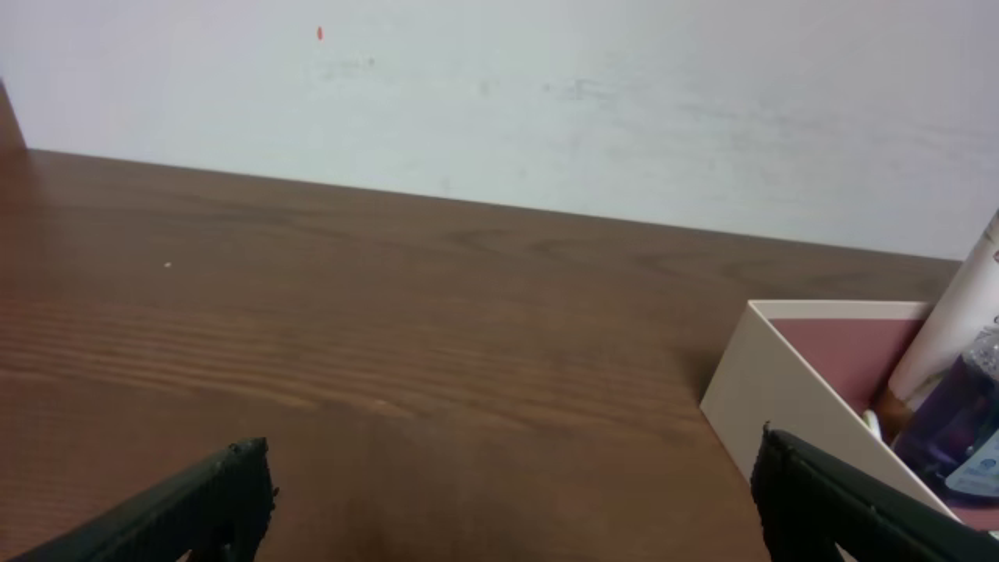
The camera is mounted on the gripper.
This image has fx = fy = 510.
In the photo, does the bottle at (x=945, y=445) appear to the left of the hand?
no
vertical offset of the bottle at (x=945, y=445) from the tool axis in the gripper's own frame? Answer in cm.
The TCP, moving up or down in the gripper's own frame to center on the bottle at (x=945, y=445), needs to go 14.2 centimetres down.
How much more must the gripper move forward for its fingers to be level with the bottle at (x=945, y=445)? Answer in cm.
The approach-axis offset between the TCP and the bottle at (x=945, y=445) is 15.0 centimetres.
